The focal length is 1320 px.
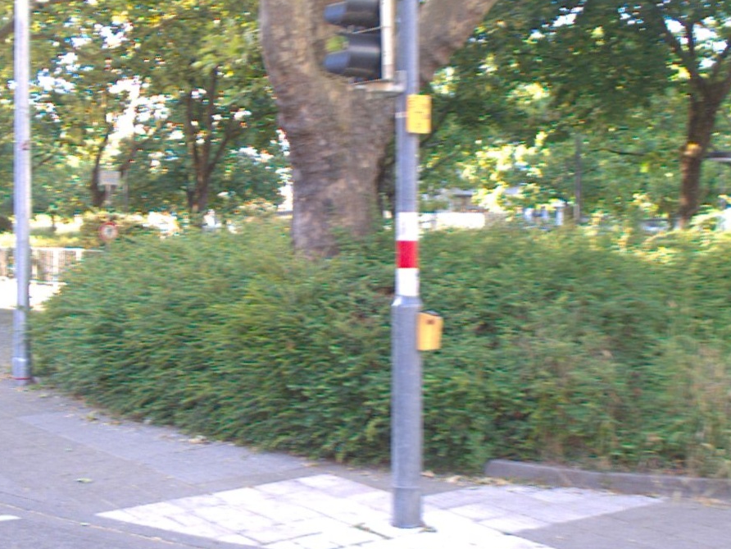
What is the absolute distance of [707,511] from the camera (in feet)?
25.0

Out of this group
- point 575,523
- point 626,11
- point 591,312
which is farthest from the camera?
point 626,11

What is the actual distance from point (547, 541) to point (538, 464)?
1381mm

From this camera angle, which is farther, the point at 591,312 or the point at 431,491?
the point at 591,312

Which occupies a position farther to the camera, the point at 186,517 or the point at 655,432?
the point at 655,432

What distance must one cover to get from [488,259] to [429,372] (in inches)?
115

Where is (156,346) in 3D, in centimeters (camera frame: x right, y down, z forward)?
(-171, 57, 1077)

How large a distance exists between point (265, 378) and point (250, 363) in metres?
0.15

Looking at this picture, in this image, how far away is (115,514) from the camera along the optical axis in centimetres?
773

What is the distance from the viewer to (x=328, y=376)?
9016 mm

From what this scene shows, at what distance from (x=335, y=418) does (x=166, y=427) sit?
208 cm

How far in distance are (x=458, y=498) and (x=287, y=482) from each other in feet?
3.88

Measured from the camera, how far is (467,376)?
8494 millimetres

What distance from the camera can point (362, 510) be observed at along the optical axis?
25.4 ft

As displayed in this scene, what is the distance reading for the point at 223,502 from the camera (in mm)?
7963

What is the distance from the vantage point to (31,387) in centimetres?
1309

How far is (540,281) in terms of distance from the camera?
31.9 ft

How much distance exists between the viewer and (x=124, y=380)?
1117 cm

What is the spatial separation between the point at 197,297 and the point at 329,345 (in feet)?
5.34

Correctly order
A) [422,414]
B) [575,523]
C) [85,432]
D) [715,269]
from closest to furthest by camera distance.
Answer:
[575,523]
[422,414]
[85,432]
[715,269]

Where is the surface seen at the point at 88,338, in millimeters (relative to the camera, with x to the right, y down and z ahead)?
(-2408, 533, 11413)

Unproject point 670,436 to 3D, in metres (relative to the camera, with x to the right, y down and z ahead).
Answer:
(1.85, 0.94, 8.24)

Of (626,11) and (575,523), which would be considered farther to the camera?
(626,11)
